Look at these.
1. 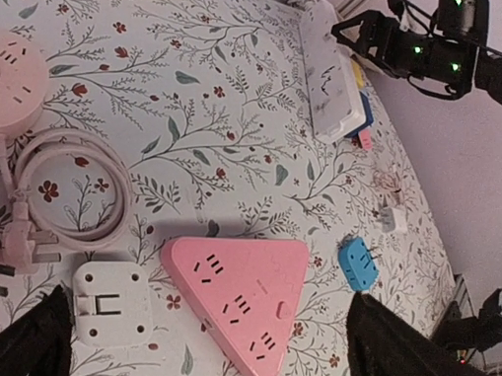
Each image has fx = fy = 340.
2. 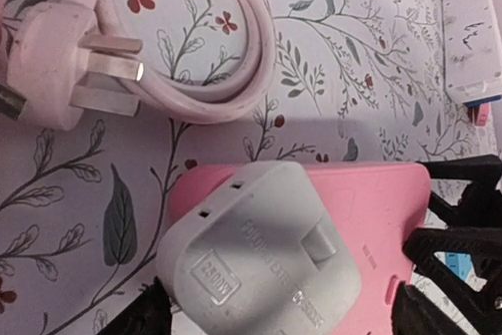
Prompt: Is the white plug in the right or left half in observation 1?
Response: Left

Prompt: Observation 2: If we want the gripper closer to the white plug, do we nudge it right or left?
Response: Left

